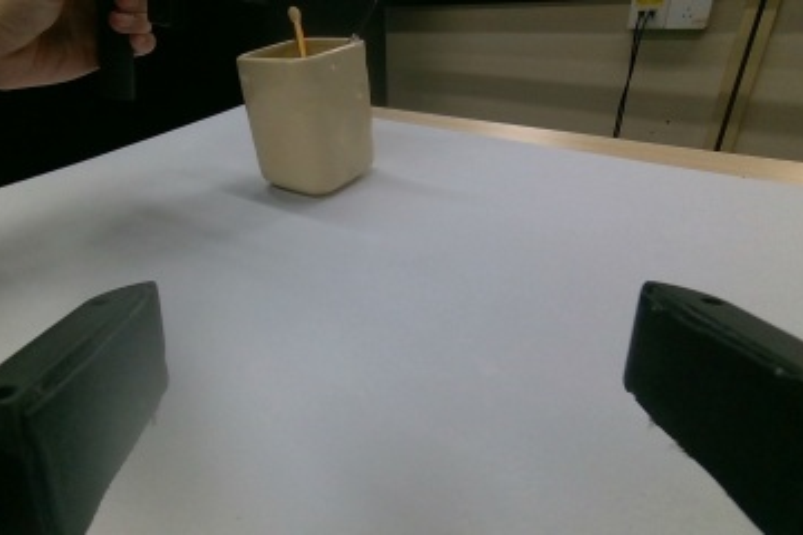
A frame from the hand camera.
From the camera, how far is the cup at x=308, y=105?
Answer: Close to 35.6 centimeters.
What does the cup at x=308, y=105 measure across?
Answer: Something like 10.0 centimeters.
